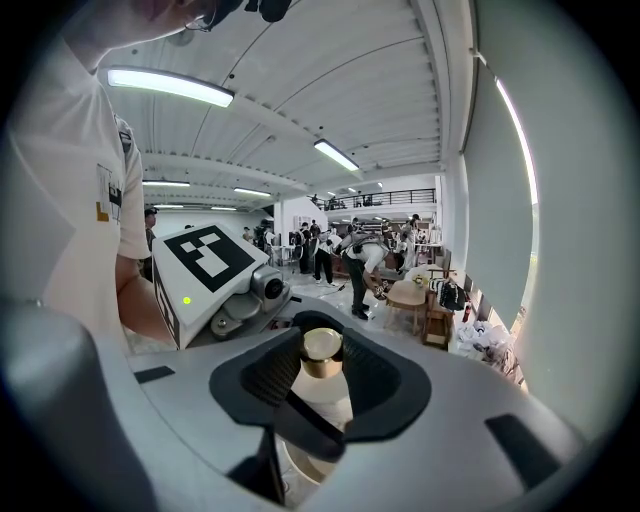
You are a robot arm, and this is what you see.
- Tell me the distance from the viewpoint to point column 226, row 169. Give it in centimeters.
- About 289.1 centimeters from the camera.
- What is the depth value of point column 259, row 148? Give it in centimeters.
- Depth: 244.5 centimeters.
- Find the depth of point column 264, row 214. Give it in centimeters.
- Roughly 610.7 centimeters from the viewpoint.
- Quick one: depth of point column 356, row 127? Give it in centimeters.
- Maybe 190.6 centimeters.
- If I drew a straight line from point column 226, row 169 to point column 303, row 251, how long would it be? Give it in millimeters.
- Estimated: 3192 millimeters.
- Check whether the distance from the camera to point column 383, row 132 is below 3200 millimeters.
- yes
